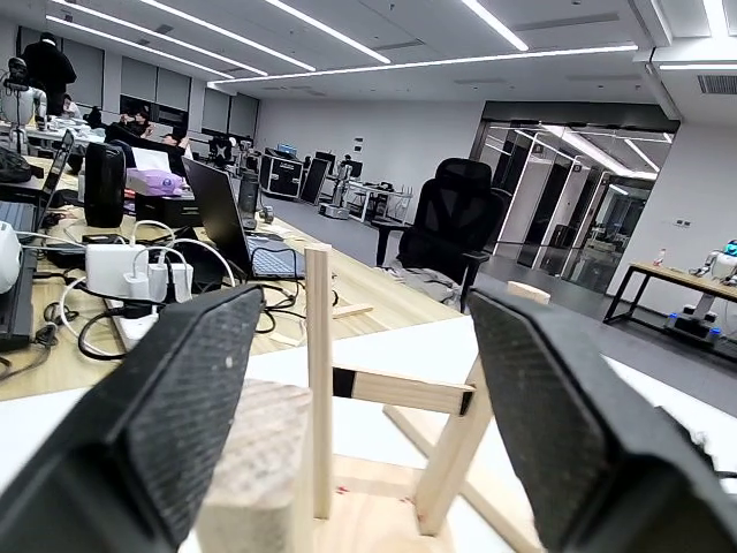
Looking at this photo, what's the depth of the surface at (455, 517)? about 13 inches
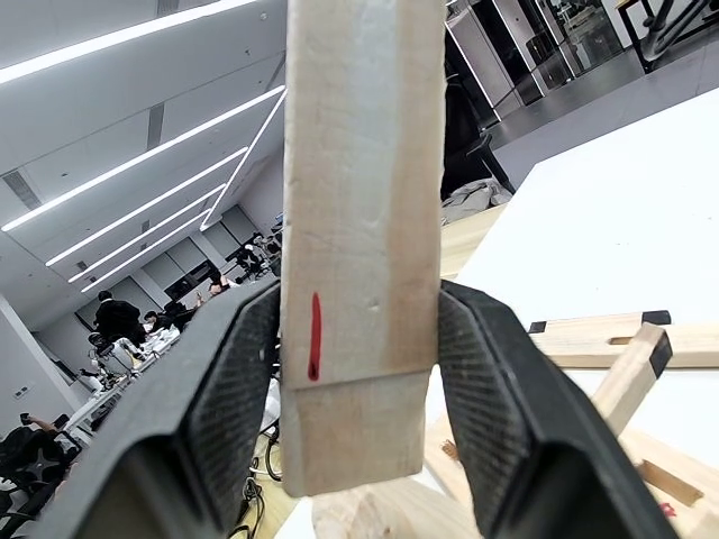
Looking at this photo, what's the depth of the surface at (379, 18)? about 3 inches
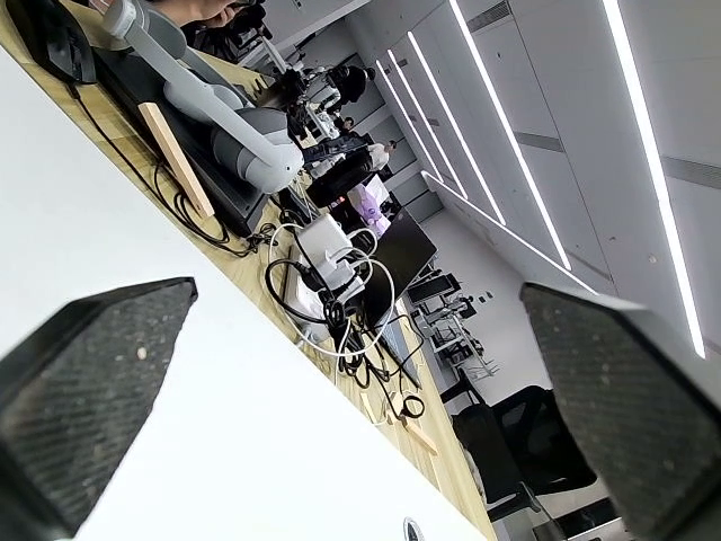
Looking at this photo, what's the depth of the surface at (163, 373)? about 3 inches
